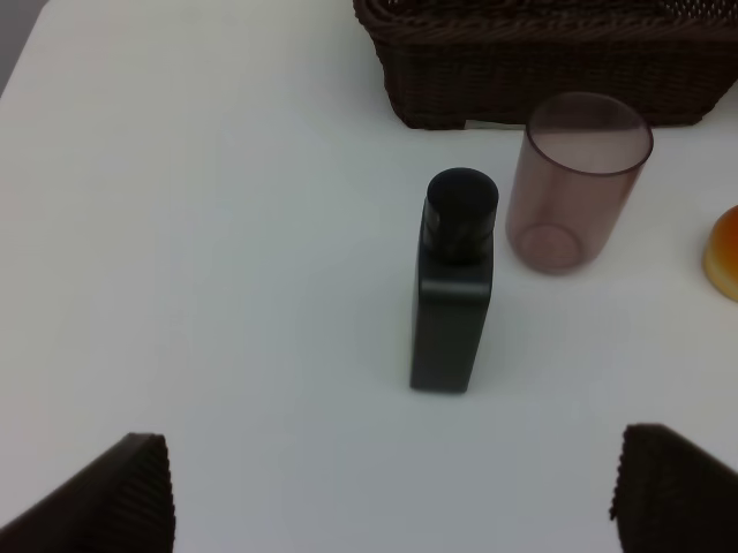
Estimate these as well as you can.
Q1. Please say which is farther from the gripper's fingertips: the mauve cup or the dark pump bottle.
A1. mauve cup

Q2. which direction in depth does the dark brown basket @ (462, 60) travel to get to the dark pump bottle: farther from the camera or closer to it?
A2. closer

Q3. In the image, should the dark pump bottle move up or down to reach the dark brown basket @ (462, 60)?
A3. up

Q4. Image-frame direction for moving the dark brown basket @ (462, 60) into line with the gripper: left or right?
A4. left

